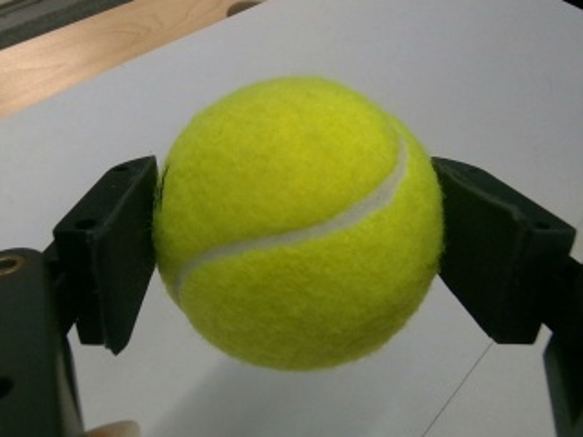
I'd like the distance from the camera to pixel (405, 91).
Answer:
12.2 inches.
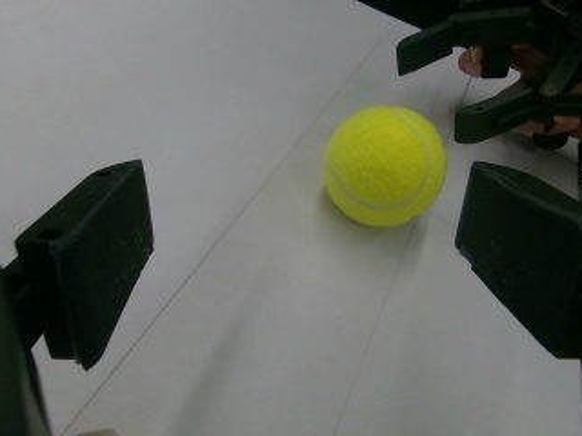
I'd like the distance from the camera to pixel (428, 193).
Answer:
7.9 inches.
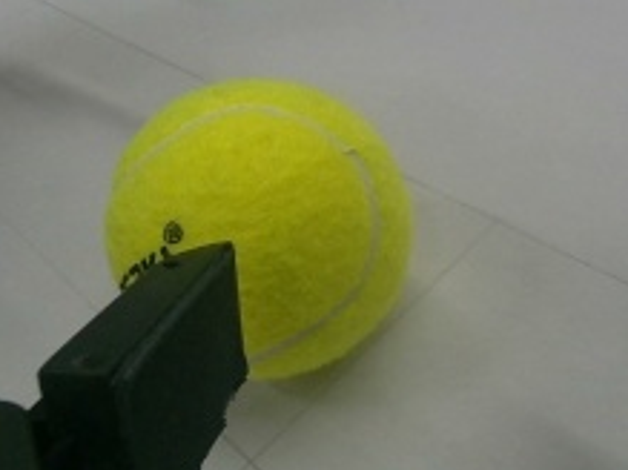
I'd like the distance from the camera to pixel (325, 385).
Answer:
6.1 inches.
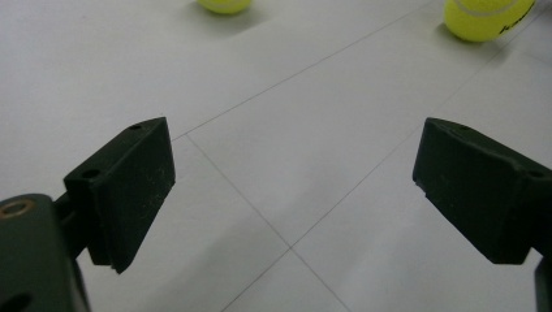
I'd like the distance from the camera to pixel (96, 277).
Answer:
4.6 inches.
